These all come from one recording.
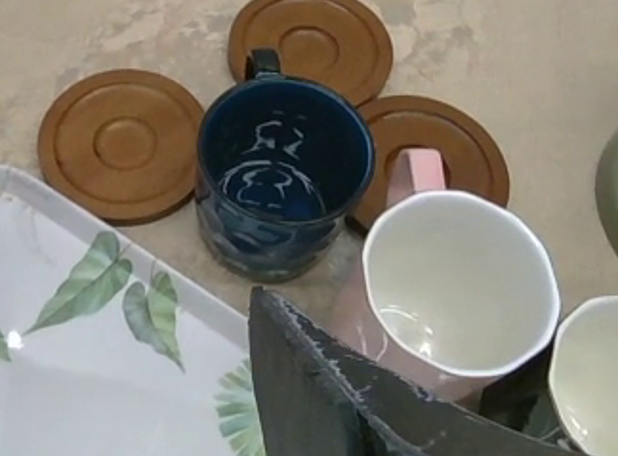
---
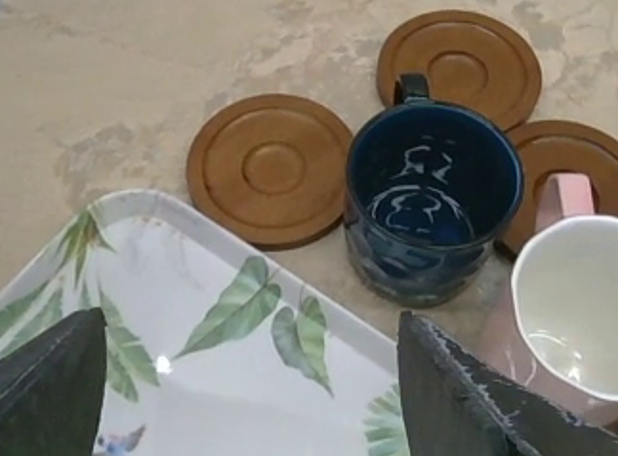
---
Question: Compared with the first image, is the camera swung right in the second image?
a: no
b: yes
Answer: a: no

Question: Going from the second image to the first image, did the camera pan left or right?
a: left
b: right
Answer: b: right

